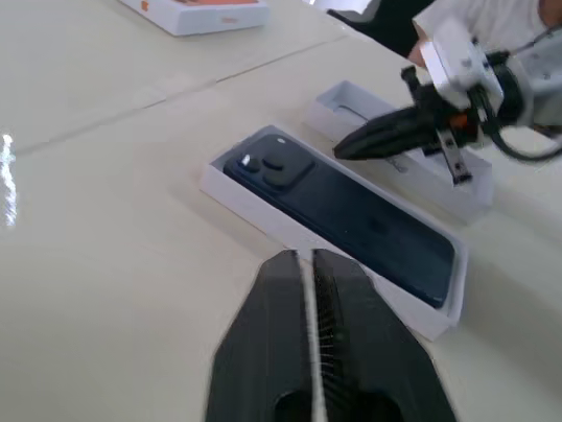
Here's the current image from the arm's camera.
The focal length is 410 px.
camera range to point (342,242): 242 mm
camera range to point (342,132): 374 mm
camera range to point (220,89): 375 mm
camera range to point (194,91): 354 mm
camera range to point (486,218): 382 mm
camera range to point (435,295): 238 mm
